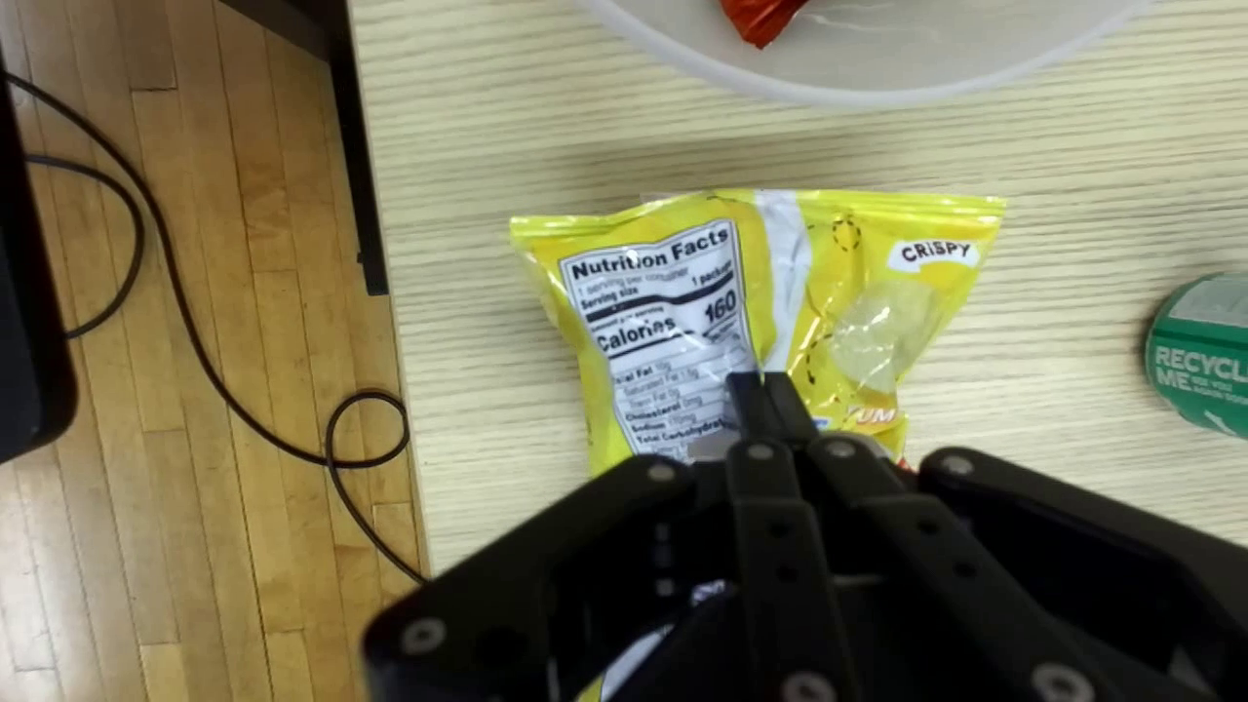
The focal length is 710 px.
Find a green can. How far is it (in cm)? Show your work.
Pixel: (1204, 357)
Edges: (1193, 281), (1193, 423)
Size in the image = 423 - 281 = 142 px
True size ≈ 5.0 cm
Distance = focal length · true size / size in the image = 710 · 5.0 / 142 = 25.0 cm
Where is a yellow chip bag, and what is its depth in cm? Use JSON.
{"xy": [664, 282], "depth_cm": 16.5}
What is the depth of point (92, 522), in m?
1.001
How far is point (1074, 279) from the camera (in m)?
0.253
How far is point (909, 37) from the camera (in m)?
0.229
